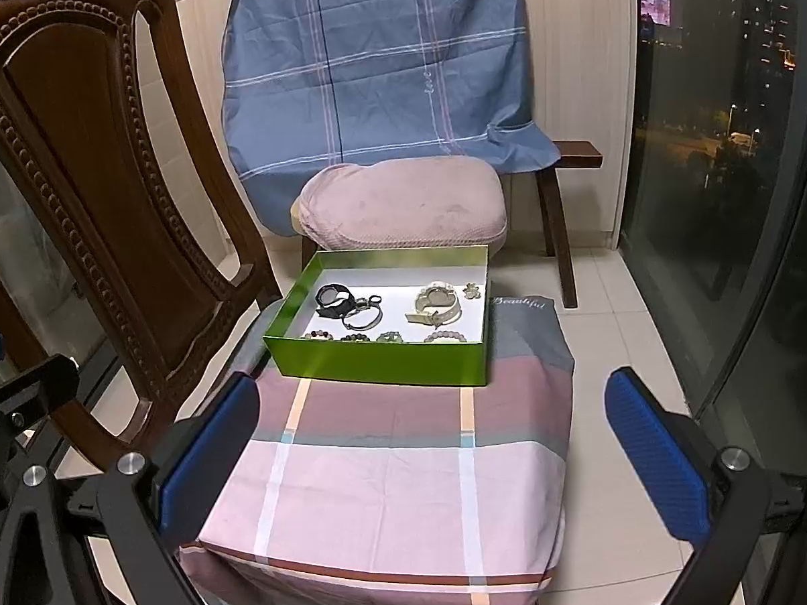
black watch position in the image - x=335, y=299
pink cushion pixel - x=402, y=210
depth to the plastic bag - Not in view
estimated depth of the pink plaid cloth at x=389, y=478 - 15 inches
